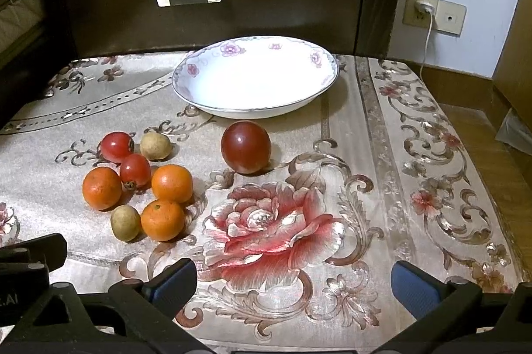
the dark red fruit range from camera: 24.4 centimetres
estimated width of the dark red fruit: 4.0 centimetres
